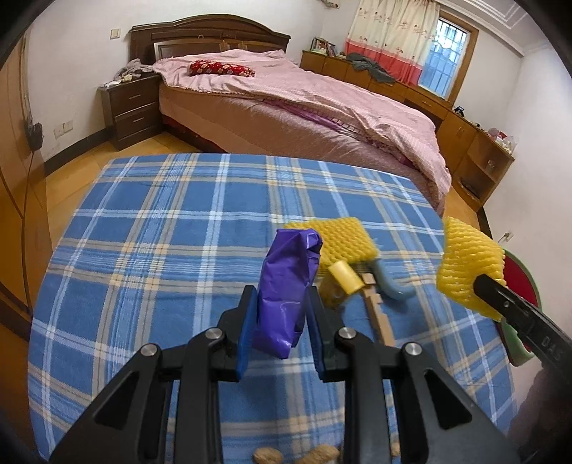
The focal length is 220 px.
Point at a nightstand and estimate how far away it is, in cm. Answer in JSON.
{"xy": [131, 106], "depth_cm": 106.4}
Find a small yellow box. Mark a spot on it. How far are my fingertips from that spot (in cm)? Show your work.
Where the fingertips would meet: pixel (283, 293), depth: about 13.1 cm
Small yellow box: pixel (345, 276), depth: about 15.2 cm
Forward = object depth - fingertip depth = 15.2 - 13.1 = 2.1 cm
Right of the fingertips: about 4.4 cm
Down from the fingertips: about -0.5 cm
Straight-line distance = sqrt(forward^2 + right^2 + down^2) = sqrt(2.1^2 + 4.4^2 + (-0.5)^2) = 4.9 cm
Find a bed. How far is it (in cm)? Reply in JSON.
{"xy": [304, 106], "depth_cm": 82.2}
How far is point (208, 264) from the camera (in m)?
0.184
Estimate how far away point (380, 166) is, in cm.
72.7
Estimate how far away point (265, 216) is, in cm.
23.7
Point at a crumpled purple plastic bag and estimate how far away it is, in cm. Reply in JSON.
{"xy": [287, 285], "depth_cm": 11.7}
